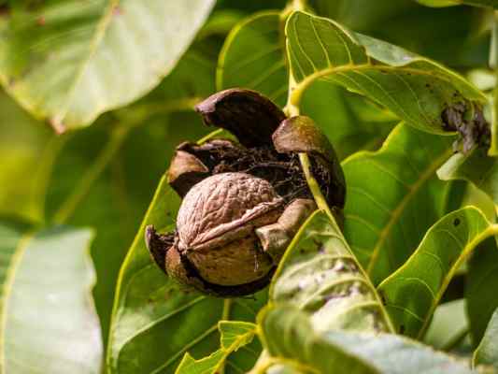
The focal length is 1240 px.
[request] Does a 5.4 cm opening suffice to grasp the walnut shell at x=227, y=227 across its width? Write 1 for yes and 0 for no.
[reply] 1
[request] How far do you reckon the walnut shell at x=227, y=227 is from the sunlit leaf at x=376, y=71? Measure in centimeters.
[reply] 6.9 cm or so.
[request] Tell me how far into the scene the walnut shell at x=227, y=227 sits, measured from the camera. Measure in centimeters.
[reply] About 34.3 cm from the camera.
